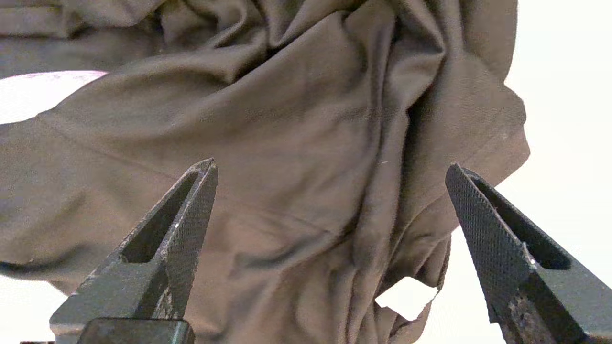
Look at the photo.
Give me the depth of pixel (214,16). -> Approx. 15.7 cm
How far does pixel (569,50) lie from the point of view of this shot? -> Approx. 15.1 cm
what depth is pixel (300,96) at -> Approx. 15.9 cm
Depth to pixel (191,99), please. -> Approx. 15.4 cm
Pixel (235,134) — depth? -> Approx. 15.8 cm
